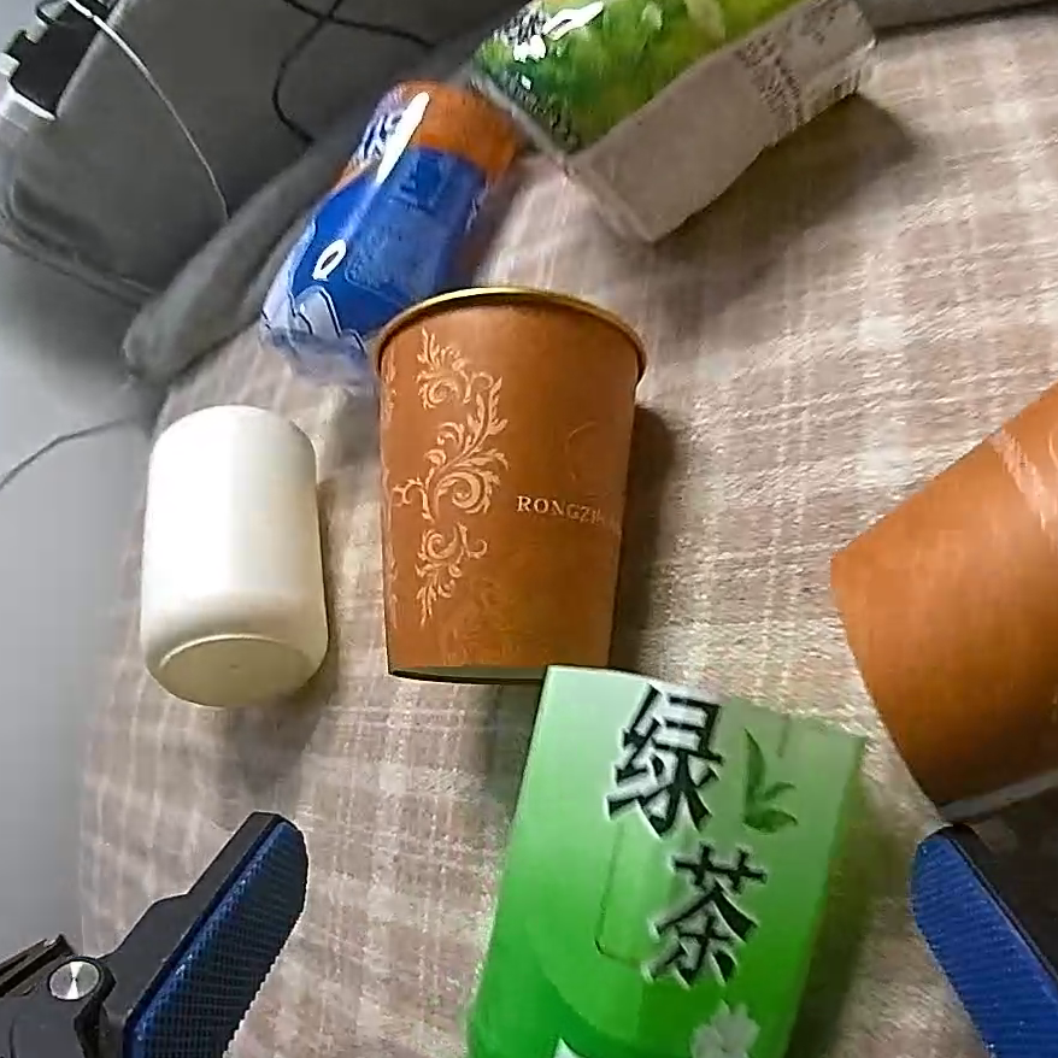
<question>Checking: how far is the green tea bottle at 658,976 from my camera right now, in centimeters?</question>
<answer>10.0 cm</answer>
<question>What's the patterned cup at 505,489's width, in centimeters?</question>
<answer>5.7 cm</answer>
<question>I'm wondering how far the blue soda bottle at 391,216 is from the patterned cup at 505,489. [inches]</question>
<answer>6.0 in</answer>
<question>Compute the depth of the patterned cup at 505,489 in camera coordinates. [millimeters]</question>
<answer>152 mm</answer>
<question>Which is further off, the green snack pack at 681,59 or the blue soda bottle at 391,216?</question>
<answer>the blue soda bottle</answer>
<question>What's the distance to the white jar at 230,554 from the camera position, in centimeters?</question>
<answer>22.2 cm</answer>
